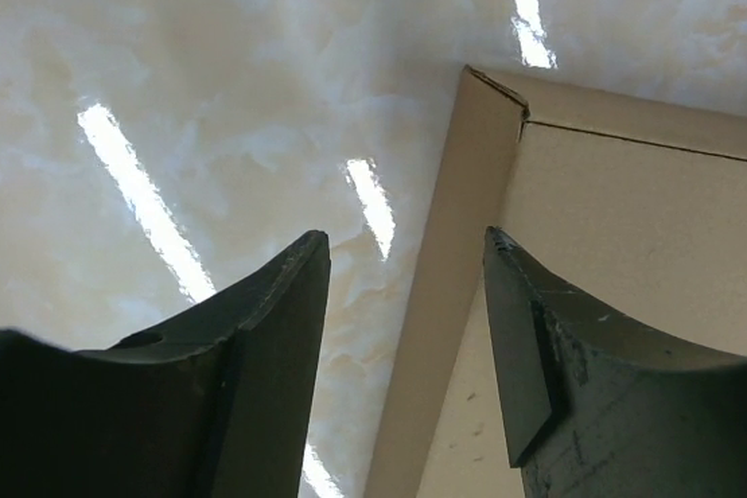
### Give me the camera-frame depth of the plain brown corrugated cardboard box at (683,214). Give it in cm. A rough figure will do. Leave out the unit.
16

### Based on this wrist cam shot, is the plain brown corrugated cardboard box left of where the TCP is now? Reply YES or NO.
NO

